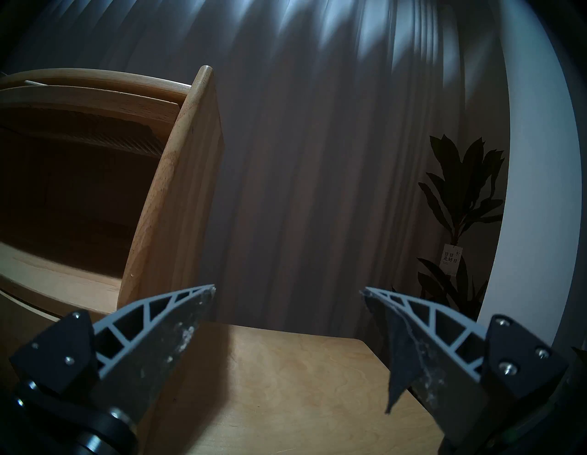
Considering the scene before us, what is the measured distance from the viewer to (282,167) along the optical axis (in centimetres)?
104.6

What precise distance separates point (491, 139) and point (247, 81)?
143.4 cm

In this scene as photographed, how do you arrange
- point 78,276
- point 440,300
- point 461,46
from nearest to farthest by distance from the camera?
1. point 78,276
2. point 440,300
3. point 461,46

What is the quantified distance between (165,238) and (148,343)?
135 mm

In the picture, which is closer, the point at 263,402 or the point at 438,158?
the point at 263,402

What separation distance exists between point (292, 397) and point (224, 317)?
31.16 inches

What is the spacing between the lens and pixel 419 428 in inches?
10.45

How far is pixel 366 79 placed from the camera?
1105 mm

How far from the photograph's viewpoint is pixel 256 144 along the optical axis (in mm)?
1031

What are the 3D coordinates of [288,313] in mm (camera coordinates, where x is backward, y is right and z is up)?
(-1066, -10, -428)

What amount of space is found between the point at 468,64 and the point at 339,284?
1.808m

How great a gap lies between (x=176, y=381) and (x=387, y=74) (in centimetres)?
152.1

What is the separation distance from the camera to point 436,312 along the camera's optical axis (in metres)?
0.071

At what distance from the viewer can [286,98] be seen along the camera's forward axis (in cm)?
104.9

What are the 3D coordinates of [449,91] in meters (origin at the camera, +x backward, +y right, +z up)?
(-1.221, 1.017, 0.854)

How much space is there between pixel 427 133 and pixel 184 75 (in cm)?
131.5

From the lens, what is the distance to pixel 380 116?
1.118 m

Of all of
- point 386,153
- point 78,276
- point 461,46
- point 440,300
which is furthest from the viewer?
point 461,46

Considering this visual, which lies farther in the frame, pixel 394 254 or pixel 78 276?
pixel 394 254

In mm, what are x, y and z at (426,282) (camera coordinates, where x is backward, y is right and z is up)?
(-977, 632, -263)

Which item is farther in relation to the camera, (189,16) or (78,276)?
(189,16)

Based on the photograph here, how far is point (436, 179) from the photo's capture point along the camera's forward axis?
1055 millimetres

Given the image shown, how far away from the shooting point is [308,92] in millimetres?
1062
